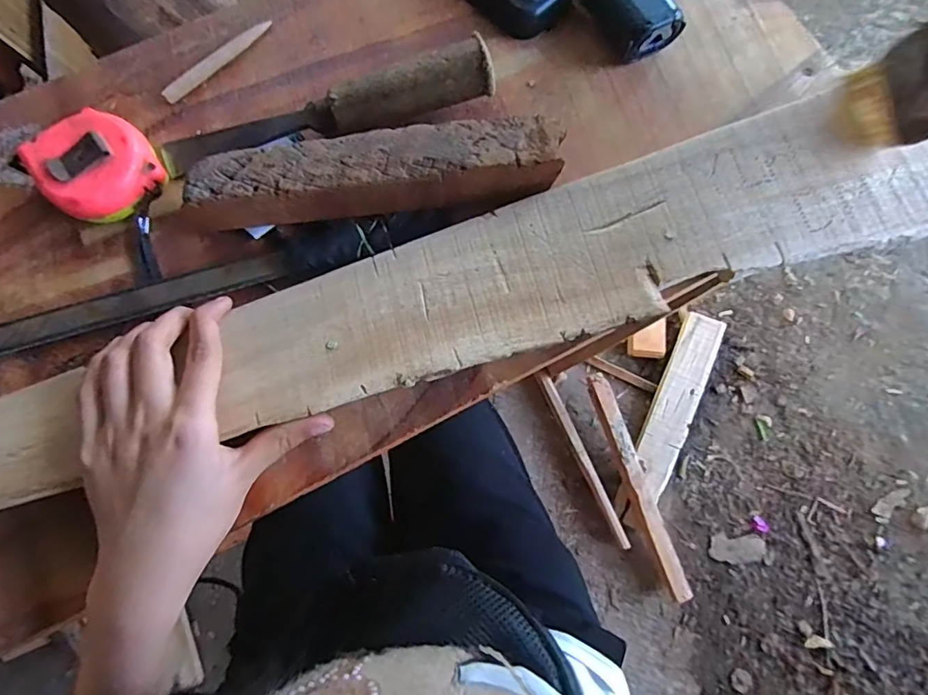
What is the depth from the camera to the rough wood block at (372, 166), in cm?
30.6
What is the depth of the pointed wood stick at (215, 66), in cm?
34.9
